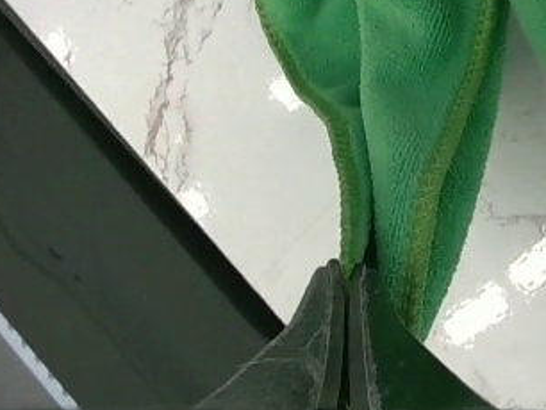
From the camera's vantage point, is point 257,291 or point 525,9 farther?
point 257,291

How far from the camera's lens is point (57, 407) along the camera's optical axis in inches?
14.65

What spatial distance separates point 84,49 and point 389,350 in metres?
0.24

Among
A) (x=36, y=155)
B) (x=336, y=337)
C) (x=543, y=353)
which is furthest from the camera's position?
(x=36, y=155)

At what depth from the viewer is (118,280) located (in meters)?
0.33

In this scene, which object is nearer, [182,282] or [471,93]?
[471,93]

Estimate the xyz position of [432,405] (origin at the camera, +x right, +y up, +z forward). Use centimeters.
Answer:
(1.8, -2.3, 7.8)

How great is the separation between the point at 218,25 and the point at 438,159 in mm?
137

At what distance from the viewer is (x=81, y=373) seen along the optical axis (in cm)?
35.5

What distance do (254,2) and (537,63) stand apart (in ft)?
0.35

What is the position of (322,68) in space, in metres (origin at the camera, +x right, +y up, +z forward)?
(0.018, 0.048, 0.242)

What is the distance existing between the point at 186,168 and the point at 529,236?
14.2 cm

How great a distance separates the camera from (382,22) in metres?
0.19

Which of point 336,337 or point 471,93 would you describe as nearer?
point 336,337

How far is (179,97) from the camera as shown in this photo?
0.947 feet

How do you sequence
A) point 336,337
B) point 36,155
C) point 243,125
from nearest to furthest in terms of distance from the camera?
1. point 336,337
2. point 243,125
3. point 36,155

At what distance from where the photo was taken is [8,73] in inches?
12.87

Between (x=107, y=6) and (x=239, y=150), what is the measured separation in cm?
8.2

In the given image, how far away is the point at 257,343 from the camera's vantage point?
0.981ft

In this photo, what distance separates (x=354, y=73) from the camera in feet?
0.77

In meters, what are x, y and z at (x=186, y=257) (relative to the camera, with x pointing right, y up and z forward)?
(-0.036, -0.022, 0.307)

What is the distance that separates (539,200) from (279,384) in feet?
0.55

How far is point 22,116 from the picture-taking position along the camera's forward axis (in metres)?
0.33
